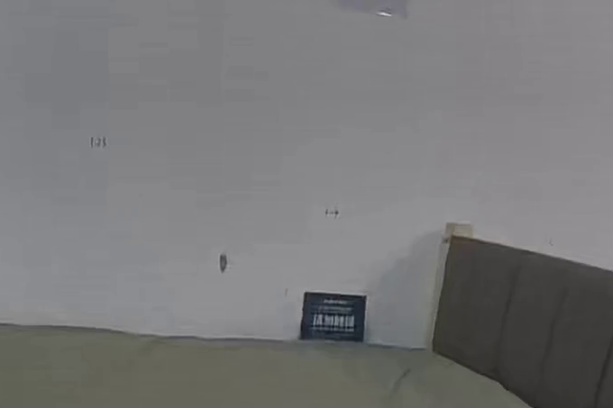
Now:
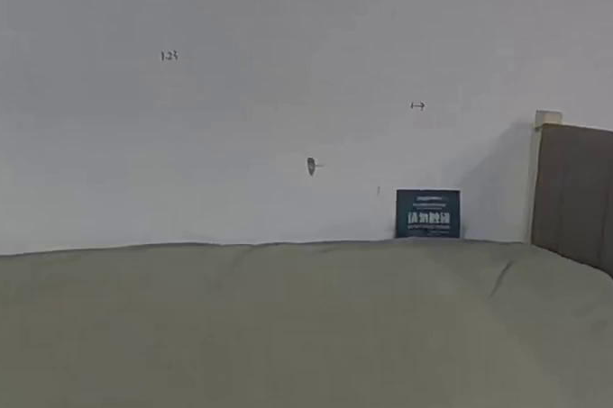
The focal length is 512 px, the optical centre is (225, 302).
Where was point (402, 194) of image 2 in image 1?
[310, 297]
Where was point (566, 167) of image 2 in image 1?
[470, 280]
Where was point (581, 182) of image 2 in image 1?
[483, 294]
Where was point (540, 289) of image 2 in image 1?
[433, 399]
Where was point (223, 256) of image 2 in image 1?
[128, 346]
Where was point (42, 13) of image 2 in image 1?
out of view
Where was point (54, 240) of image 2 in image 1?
out of view
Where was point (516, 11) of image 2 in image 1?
[437, 126]
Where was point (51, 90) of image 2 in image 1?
out of view
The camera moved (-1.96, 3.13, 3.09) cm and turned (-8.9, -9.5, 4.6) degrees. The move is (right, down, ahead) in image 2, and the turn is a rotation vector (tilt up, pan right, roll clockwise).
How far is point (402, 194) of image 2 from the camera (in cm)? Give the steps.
In image 1: (310, 297)
Lens distortion: too large to triangulate
Estimated depth ~ 123.1 cm
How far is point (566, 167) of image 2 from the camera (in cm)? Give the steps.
In image 1: (470, 280)
Lens distortion: too large to triangulate
Estimated depth ~ 96.5 cm
